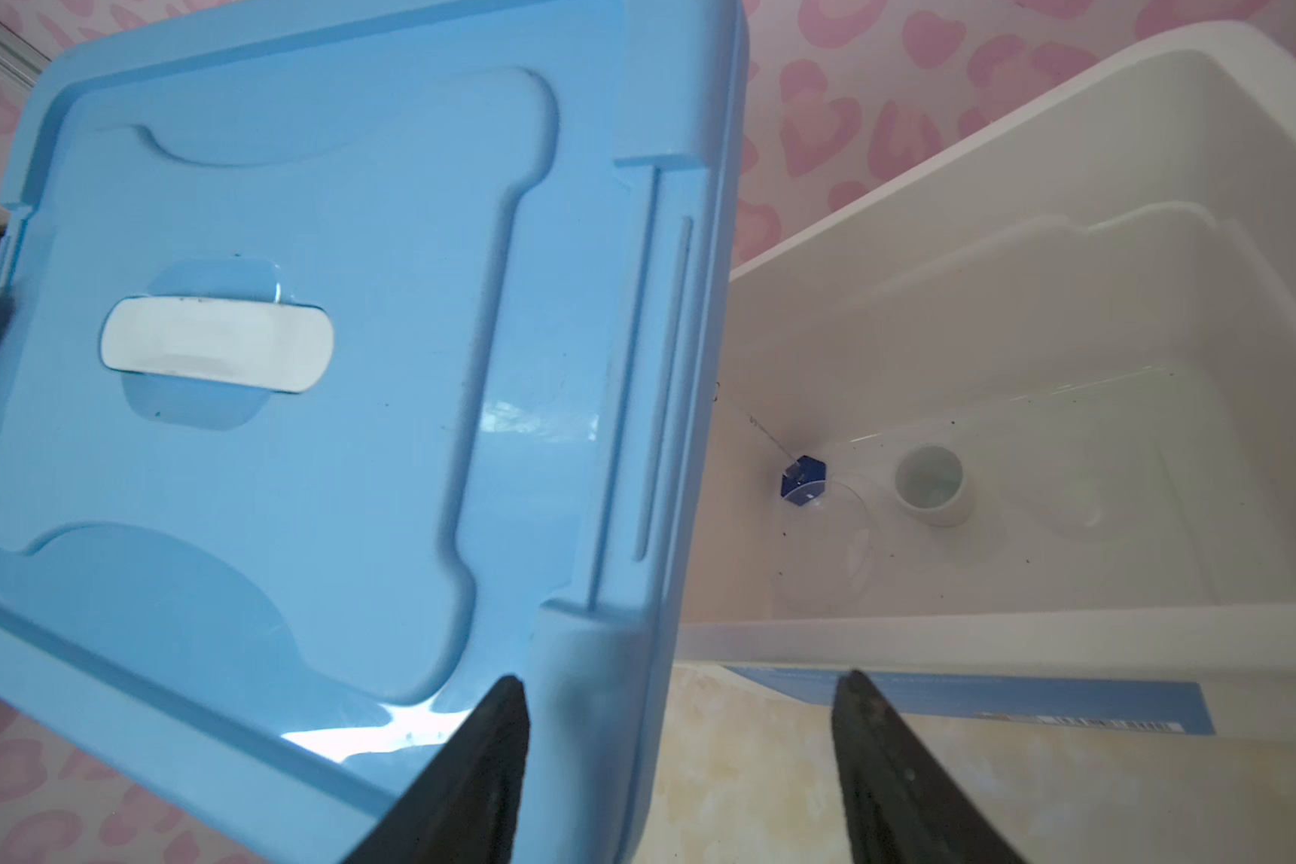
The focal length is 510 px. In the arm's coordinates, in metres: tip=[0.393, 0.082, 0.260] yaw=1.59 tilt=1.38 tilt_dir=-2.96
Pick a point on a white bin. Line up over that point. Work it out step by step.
White bin: pixel (1050, 636)
Spot straight below the gripper: (668, 702)
Gap right in the image ≈ 0.058 m
Gap up in the image ≈ 0.022 m
Image right, in the arm's axes = (cos(yaw), sin(yaw)) = (cos(1.59), sin(1.59)) = (-0.019, 1.000)
Image up, in the arm's axes = (-sin(yaw), cos(yaw)) = (-1.000, -0.019)
Move = gap right × image right + gap up × image up = 0.058 × (-0.019, 1.000) + 0.022 × (-1.000, -0.019) = (-0.023, 0.058) m
Target = tip + move = (0.393, 0.082) + (-0.023, 0.058) = (0.370, 0.140) m
Distance to move = √((-0.023)² + 0.058²) = 0.062 m
Lined up already (within 0.02 m)? 0.062 ≥ 0.02, so no
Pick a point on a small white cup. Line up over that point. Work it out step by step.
Small white cup: pixel (931, 487)
Spot straight below the gripper: (668, 702)
Gap right in the image ≈ 0.034 m
Gap up in the image ≈ 0.175 m
Image right, in the arm's axes = (cos(yaw), sin(yaw)) = (cos(1.59), sin(1.59)) = (-0.019, 1.000)
Image up, in the arm's axes = (-sin(yaw), cos(yaw)) = (-1.000, -0.019)
Move = gap right × image right + gap up × image up = 0.034 × (-0.019, 1.000) + 0.175 × (-1.000, -0.019) = (-0.176, 0.031) m
Target = tip + move = (0.393, 0.082) + (-0.176, 0.031) = (0.217, 0.113) m
Distance to move = √((-0.176)² + 0.031²) = 0.179 m
Lined up already (within 0.02 m)? 0.179 ≥ 0.02, so no
